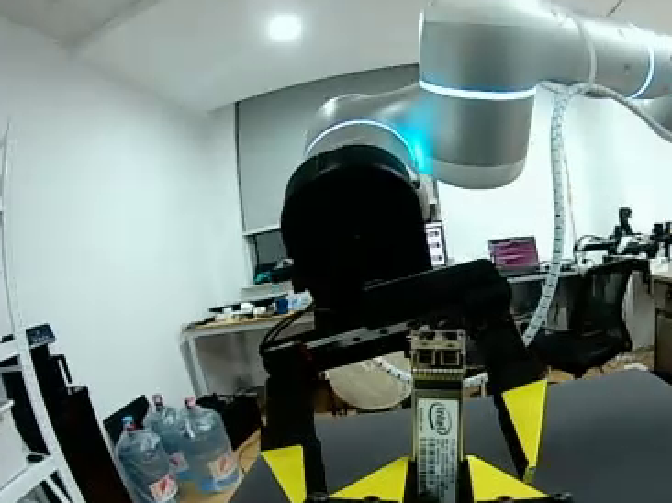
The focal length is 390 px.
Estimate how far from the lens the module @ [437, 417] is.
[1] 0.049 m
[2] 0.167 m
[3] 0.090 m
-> 3
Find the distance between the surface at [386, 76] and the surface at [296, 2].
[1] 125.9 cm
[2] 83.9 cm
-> 1
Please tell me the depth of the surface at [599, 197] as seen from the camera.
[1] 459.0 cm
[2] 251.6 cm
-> 2
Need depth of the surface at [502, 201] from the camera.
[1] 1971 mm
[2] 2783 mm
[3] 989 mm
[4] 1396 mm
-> 2
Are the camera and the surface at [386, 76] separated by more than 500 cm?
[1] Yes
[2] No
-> 2
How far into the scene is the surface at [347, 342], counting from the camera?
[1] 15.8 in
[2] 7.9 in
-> 2
